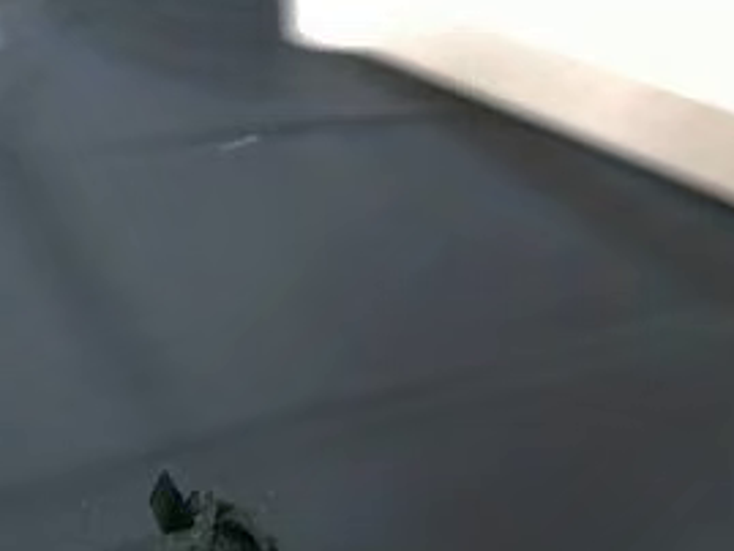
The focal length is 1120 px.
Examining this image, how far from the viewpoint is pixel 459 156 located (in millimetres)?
406

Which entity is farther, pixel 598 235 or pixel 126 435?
pixel 598 235

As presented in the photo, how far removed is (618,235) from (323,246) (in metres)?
0.094

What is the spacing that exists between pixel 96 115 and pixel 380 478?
0.233m

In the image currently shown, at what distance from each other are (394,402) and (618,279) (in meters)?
0.097

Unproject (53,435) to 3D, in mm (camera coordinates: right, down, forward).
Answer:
(-62, 33, 236)

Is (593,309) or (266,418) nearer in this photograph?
(266,418)

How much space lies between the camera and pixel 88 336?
27.4 cm

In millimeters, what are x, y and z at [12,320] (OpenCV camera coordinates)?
(-82, 12, 280)

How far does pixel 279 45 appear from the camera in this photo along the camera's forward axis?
52.0 cm

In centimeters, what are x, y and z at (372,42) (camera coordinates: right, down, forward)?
(0.5, -10.5, 53.0)

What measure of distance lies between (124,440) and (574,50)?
0.923 ft

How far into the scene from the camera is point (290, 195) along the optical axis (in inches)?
14.26

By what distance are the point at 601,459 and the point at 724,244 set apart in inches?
5.50

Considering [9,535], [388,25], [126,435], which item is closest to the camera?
[9,535]

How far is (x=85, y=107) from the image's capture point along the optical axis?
0.425 m

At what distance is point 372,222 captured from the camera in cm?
34.6

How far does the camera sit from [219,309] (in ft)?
0.951

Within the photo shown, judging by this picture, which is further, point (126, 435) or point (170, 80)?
point (170, 80)

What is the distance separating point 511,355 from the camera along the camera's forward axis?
27.4cm

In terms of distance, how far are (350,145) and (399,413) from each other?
176mm

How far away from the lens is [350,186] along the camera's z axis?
1.217ft

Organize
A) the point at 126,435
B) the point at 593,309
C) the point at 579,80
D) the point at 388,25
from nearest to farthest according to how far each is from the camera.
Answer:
the point at 126,435 < the point at 593,309 < the point at 579,80 < the point at 388,25
